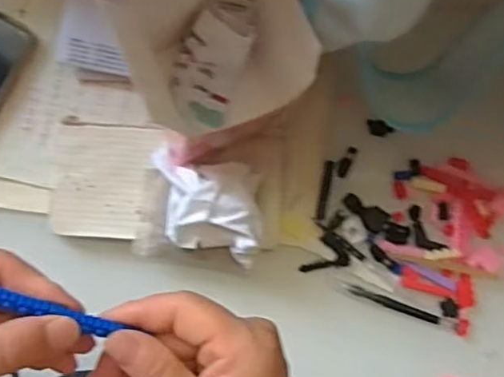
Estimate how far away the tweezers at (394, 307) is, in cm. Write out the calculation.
Opposite edges: (345, 285), (441, 323)
Actual size parallel to the image plane ≈ 8.4 cm
Size in the image = sqrt((441 - 345)^2 + (323 - 285)^2) = 103 px
Focal length ≈ 600 px
Depth = focal length * actual size / size in the image = 600 * 8.4 / 103 = 48.9 cm
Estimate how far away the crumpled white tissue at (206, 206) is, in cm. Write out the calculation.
Opposite edges: (144, 198), (261, 216)
Actual size parallel to the image plane ≈ 9.0 cm
Size in the image = sqrt((261 - 144)^2 + (216 - 198)^2) = 118 px
Depth = focal length * actual size / size in the image = 600 * 9.0 / 118 = 45.8 cm
